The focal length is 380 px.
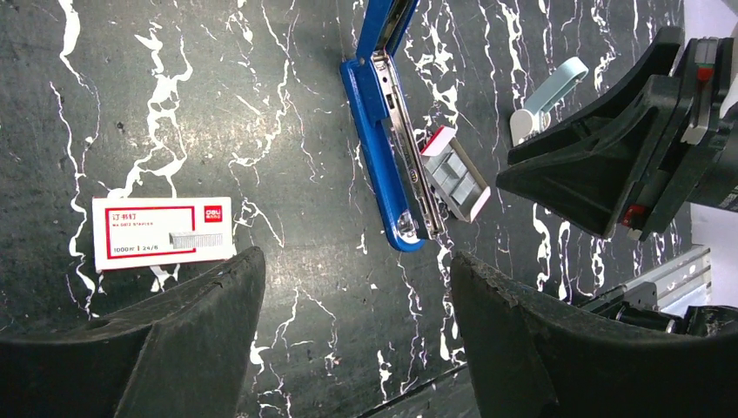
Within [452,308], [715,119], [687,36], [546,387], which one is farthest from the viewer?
[687,36]

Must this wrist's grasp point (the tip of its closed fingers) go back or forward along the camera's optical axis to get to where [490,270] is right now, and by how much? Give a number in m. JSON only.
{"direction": "back", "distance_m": 0.033}

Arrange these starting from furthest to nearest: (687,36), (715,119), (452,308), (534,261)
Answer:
(687,36), (534,261), (452,308), (715,119)

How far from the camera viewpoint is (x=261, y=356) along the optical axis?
0.250 metres

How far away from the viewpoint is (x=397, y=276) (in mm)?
304

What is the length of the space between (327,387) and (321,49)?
0.245 metres

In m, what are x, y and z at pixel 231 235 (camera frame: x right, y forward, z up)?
(-0.077, 0.223, -0.014)

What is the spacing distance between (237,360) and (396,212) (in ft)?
0.631

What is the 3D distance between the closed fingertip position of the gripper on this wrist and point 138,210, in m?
0.128

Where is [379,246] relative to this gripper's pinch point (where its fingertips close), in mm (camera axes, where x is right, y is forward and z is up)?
(15, 146, -8)

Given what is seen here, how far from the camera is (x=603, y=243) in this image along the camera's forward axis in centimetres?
46.1

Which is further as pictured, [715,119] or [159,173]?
[159,173]

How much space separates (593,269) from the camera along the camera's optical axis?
45.1cm

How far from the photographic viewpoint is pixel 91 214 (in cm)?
20.1

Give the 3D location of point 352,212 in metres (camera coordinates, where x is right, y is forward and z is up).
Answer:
(-0.008, 0.282, 0.000)

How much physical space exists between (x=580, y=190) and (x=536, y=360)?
18.6cm

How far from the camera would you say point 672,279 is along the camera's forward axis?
1.832 ft

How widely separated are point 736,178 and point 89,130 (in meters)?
0.329

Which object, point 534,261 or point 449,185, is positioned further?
point 534,261

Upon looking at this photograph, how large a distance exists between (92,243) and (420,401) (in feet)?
0.898

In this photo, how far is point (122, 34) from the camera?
0.206m

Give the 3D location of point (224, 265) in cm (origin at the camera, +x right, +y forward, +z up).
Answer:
(-4.5, 12.2, -1.7)

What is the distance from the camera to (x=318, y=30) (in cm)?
26.4

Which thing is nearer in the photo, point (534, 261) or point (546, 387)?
point (546, 387)

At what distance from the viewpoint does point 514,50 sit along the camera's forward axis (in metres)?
0.369

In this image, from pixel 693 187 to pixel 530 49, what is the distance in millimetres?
250

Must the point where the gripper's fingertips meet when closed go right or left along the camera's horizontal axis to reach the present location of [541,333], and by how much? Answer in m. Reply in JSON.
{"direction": "right", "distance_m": 0.038}
